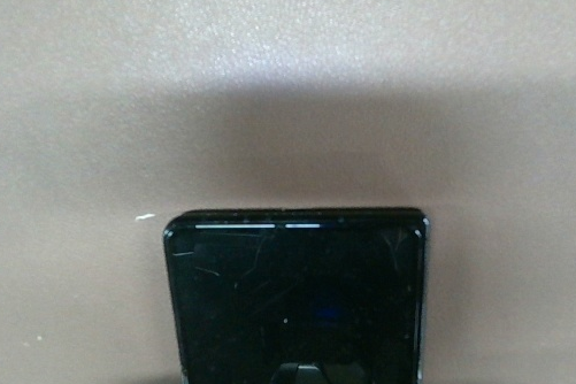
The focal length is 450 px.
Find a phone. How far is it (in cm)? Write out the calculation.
Position in the image: (294, 300)
Edges: (182, 372), (419, 369)
Size in pixels = sqrt((419 - 182)^2 + (372 - 369)^2) = 237 px
Physical size ≈ 6.9 cm
Depth = focal length * physical size / size in pixels = 450 * 6.9 / 237 = 13.1 cm
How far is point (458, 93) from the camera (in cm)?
11.5
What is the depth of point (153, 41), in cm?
11.0
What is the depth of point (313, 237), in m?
0.116
